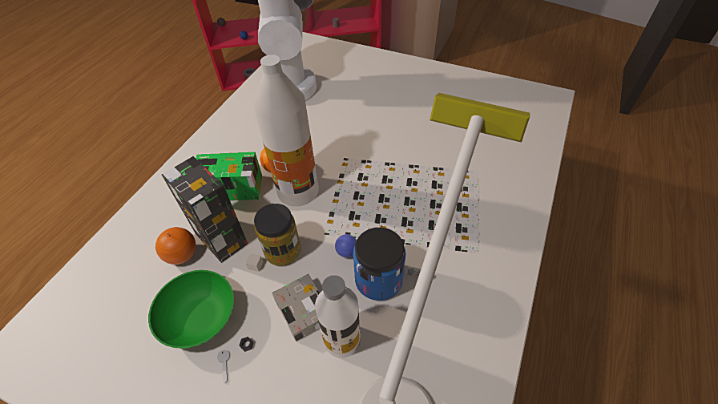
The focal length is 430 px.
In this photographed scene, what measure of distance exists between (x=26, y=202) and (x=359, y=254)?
1.755 meters

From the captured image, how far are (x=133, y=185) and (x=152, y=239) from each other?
1.124 m

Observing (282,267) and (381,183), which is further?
(381,183)

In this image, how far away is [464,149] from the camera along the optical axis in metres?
0.392

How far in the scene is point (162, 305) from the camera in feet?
2.364

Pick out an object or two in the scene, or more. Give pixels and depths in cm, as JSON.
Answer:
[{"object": "ball", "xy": [345, 245], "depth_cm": 76.5}, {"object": "bottle", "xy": [338, 317], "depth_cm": 57.3}, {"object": "jar", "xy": [379, 263], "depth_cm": 66.0}, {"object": "box", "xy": [235, 173], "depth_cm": 83.6}]

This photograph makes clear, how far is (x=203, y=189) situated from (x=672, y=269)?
5.210ft

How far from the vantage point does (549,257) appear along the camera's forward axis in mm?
1531

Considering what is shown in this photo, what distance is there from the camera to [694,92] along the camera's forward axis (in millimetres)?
2087

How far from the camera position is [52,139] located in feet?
6.554

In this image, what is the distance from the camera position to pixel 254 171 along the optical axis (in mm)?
860

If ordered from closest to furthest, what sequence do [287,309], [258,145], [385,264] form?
[385,264] < [287,309] < [258,145]

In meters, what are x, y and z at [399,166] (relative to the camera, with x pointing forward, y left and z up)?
(0.937, -0.089, 0.078)

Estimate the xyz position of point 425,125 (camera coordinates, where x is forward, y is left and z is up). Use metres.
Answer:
(1.019, -0.158, 0.183)

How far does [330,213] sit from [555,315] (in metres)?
0.947

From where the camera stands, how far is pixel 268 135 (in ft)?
2.394

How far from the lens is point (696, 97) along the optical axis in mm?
2064

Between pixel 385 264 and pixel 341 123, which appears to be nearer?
pixel 385 264
